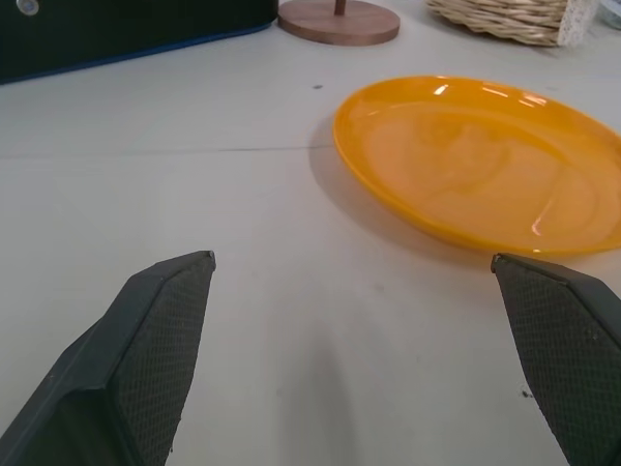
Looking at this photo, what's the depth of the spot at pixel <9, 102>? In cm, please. 30.1
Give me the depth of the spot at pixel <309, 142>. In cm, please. 27.6
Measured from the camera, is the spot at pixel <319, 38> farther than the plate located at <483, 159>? yes
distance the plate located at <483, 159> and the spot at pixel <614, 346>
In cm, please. 22.6
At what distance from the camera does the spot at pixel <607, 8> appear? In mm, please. 526
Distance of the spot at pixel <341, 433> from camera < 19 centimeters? yes
